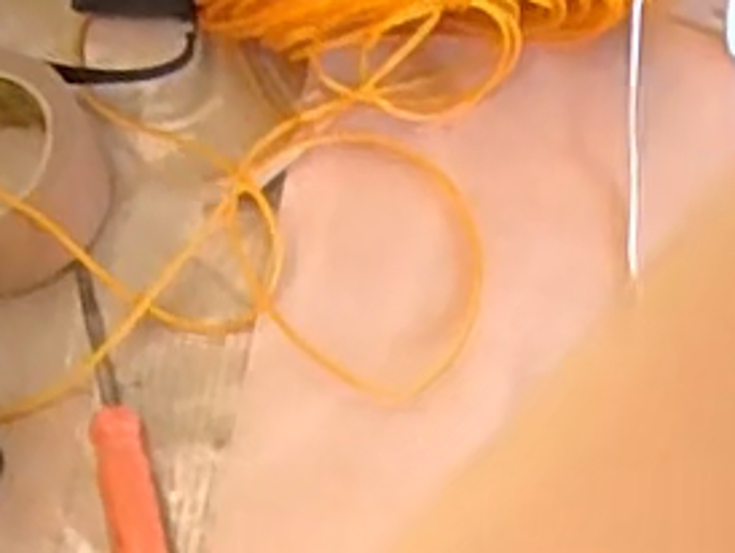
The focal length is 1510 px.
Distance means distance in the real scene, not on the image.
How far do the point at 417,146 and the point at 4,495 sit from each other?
9.60 inches

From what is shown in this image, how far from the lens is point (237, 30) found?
0.685 meters

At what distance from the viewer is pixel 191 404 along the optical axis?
2.209 feet

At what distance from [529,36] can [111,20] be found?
0.211 meters

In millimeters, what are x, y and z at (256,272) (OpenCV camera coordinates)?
(-50, -2, 685)

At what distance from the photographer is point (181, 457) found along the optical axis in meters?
0.660

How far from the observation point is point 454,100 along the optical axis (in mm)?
713

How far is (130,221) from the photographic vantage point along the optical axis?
0.731m

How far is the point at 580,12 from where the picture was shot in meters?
0.690

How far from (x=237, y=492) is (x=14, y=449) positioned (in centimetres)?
10.4

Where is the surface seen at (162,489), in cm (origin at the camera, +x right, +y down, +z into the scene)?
(-8.7, 9.1, 65.0)

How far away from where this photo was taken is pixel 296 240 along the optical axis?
695 millimetres

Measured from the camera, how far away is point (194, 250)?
2.272 ft

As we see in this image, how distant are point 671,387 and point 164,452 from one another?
0.978ft

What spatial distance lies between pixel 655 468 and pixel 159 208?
14.46 inches

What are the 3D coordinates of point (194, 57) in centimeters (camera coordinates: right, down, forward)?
(-8.4, -10.7, 74.9)

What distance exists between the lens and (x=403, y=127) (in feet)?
2.339
